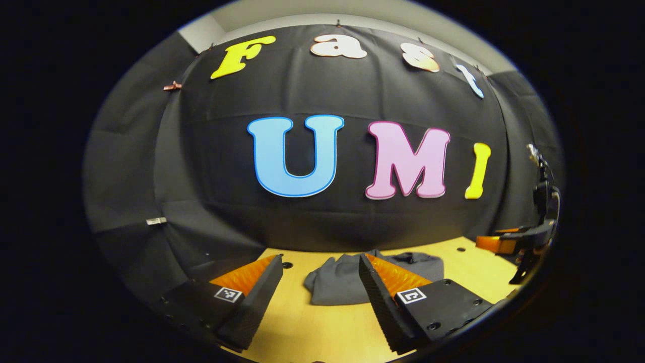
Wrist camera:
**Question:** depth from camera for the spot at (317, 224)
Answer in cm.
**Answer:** 61.2 centimeters

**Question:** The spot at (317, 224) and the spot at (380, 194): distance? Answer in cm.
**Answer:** 27.3 centimeters

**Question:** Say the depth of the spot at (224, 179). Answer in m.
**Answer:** 0.565 meters

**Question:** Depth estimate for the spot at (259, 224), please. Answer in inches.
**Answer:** 25.0 inches

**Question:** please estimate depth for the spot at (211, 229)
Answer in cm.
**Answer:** 59.1 centimeters

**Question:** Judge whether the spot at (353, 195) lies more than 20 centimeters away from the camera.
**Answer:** yes

